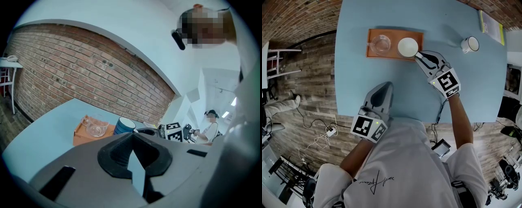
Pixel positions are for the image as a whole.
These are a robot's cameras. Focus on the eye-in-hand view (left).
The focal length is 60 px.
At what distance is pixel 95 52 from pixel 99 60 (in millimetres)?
98

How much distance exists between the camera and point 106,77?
53.4 centimetres

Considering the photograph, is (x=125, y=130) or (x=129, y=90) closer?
(x=125, y=130)

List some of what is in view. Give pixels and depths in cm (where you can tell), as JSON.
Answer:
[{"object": "glass cup", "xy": [94, 126]}, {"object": "blue cup", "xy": [123, 125], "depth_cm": 20.9}]

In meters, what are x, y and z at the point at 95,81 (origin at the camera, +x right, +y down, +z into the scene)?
(-0.333, -0.208, 0.511)

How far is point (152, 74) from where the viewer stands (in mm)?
694

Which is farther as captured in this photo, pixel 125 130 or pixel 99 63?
pixel 99 63

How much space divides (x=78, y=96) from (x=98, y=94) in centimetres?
19.9

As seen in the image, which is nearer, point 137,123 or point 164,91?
point 137,123

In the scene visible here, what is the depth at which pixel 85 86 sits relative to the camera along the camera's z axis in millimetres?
486

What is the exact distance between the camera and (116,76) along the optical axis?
0.567 m

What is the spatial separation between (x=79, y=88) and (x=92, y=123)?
465 mm

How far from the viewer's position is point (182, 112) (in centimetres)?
85.6

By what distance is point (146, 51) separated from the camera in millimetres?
459

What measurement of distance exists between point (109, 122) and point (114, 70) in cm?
48.1

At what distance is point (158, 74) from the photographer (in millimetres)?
720

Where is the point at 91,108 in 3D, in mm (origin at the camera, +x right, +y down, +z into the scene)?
(-359, 46, 494)

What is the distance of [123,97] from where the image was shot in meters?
0.651
